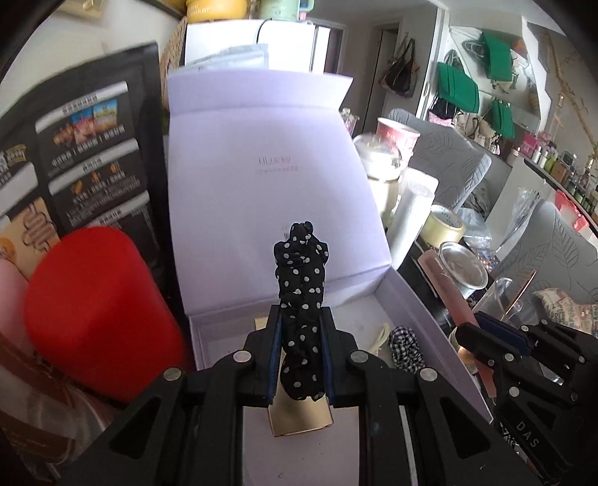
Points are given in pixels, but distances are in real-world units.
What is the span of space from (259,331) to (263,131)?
0.219 meters

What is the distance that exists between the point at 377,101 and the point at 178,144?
111.76 inches

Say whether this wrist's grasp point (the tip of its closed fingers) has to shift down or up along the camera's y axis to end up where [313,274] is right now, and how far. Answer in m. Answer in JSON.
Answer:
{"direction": "up", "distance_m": 0.023}

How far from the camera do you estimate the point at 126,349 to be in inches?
3.54

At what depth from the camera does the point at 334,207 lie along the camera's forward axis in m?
0.238

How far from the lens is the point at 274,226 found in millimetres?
213

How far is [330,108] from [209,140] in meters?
0.172

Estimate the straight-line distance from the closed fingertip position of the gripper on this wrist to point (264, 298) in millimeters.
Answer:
75

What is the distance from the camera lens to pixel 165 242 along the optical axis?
0.209 metres

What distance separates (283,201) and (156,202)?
12.5cm

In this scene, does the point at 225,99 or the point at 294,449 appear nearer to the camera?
the point at 294,449

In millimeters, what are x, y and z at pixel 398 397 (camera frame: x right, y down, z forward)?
(35, 50, 63)

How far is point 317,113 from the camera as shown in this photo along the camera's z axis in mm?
261

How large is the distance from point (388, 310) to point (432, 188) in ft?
0.794

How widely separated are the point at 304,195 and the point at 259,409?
21.4cm

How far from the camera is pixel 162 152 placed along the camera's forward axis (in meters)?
0.166

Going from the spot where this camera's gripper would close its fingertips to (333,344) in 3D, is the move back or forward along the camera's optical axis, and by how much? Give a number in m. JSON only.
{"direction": "back", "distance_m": 0.043}

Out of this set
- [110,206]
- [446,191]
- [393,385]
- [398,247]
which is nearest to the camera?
[393,385]

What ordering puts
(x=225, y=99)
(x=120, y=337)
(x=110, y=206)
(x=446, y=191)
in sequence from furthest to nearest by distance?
(x=446, y=191), (x=225, y=99), (x=110, y=206), (x=120, y=337)

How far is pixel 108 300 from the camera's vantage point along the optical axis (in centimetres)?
8.3

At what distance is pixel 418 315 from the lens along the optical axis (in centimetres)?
21.8

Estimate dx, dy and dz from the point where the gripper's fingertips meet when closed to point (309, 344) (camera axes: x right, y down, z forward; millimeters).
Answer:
(6, 8, -29)

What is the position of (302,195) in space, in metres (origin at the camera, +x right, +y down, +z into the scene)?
(0.004, -0.059, 0.229)

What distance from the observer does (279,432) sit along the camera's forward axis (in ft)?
0.399

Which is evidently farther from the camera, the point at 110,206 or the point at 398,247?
the point at 398,247

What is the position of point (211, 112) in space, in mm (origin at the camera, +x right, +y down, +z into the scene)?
(-100, -163, 217)

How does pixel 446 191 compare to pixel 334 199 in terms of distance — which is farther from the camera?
pixel 446 191
